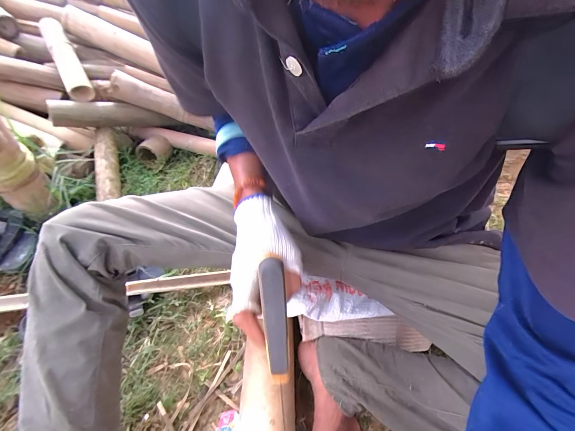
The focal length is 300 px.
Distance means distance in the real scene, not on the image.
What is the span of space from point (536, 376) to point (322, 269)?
0.873ft

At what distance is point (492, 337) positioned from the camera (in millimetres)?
297

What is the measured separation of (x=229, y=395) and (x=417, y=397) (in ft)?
1.11

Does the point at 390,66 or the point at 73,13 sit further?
the point at 73,13

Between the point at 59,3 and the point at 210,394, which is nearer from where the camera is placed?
the point at 210,394

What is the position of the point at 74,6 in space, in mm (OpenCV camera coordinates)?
(-684, -671, 985)

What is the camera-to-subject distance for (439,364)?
0.41 metres

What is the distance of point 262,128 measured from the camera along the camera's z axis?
0.28 metres

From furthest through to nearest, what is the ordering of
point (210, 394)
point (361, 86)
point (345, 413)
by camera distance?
point (210, 394) → point (345, 413) → point (361, 86)

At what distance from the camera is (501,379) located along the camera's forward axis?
27.0cm

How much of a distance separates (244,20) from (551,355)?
343 millimetres

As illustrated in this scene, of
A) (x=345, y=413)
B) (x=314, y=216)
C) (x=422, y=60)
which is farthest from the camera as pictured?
(x=345, y=413)

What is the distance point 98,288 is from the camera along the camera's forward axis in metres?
0.44

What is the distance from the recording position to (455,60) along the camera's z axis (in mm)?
142

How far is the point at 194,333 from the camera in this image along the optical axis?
0.63 meters

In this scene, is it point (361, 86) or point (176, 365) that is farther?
point (176, 365)

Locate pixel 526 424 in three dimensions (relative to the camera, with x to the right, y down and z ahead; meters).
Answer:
(0.198, 0.173, 0.242)

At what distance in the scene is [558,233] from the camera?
20.5cm

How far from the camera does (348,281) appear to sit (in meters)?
0.45

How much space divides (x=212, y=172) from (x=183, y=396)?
61.5cm

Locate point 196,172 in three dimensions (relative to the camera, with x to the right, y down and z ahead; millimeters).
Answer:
(-279, -131, 926)

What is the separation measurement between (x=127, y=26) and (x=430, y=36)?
3.669 feet

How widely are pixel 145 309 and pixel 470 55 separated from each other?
70.5 centimetres
